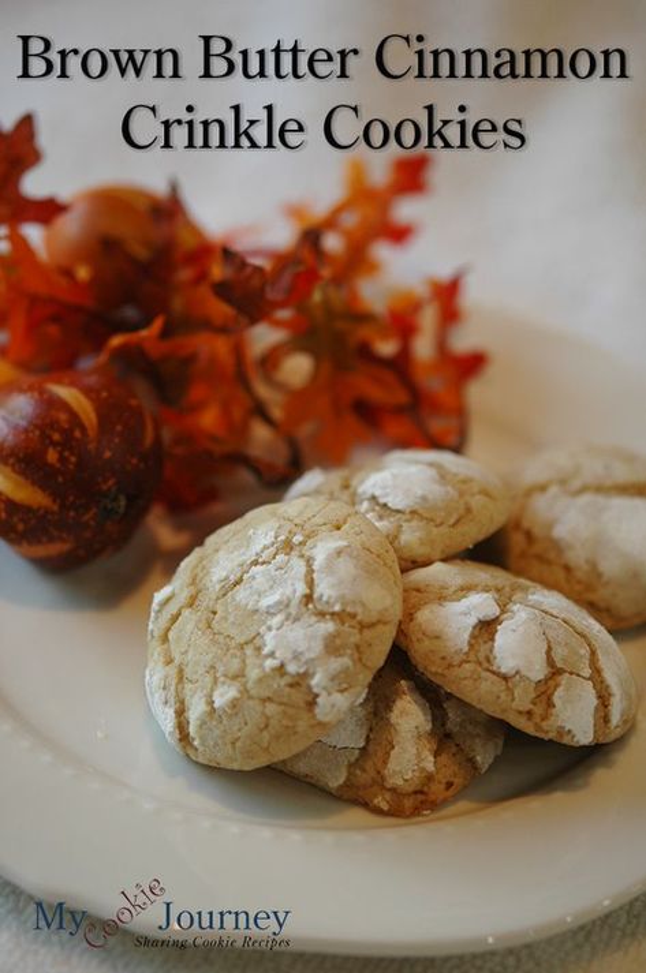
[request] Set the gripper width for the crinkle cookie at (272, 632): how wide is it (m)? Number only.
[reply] 0.064
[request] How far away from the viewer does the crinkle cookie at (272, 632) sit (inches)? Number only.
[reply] 13.1
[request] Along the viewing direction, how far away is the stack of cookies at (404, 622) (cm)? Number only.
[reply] 34.3
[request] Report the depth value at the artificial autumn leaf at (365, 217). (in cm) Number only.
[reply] 48.0
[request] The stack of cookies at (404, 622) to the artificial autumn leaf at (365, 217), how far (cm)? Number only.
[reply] 17.8
